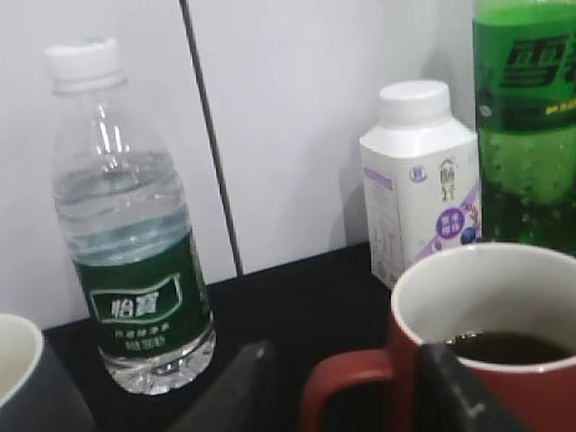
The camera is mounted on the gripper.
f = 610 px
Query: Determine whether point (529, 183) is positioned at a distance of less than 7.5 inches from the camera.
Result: No.
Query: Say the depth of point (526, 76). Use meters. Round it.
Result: 0.32 meters.
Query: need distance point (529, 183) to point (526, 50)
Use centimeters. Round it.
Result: 7 centimeters.
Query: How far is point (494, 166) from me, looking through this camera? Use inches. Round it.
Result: 14 inches.
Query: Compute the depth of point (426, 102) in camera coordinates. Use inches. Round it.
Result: 13 inches.
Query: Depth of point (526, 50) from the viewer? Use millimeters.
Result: 313 millimeters.
